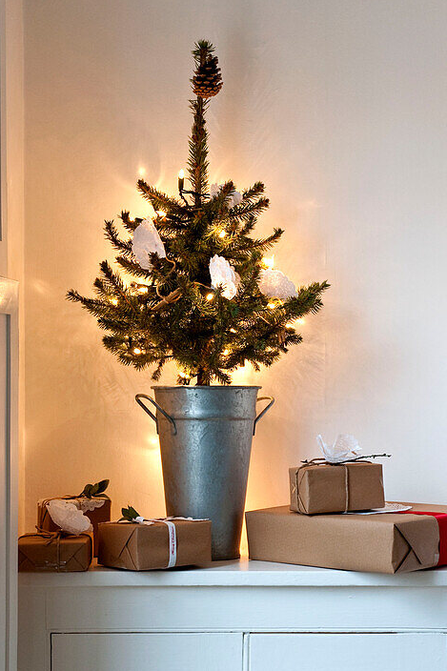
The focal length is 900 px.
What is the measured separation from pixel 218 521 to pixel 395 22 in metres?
1.25

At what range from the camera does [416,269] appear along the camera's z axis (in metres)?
2.15

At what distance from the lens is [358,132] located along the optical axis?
2.16 meters

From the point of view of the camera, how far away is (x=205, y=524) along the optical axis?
1.80 meters

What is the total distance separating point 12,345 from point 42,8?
95cm

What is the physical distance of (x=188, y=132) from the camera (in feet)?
7.10

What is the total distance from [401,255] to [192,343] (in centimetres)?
60

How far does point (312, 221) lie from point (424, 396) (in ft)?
1.63

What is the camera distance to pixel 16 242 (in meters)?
2.07

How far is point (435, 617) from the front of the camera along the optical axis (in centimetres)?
181

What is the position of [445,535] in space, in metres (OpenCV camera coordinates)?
(0.44, 0.40, 1.79)

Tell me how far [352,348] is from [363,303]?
4.4 inches

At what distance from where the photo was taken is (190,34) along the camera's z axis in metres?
2.18

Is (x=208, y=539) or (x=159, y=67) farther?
(x=159, y=67)

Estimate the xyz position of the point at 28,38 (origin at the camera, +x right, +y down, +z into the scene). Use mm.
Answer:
(-464, -705, 2154)

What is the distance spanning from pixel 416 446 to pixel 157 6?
1.22 meters

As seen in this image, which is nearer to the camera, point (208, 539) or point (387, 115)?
point (208, 539)

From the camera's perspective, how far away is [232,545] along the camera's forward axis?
1.90 m

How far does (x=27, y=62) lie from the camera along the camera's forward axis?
2.15 m

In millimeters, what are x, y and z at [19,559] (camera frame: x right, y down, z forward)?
(-404, 442, 1773)
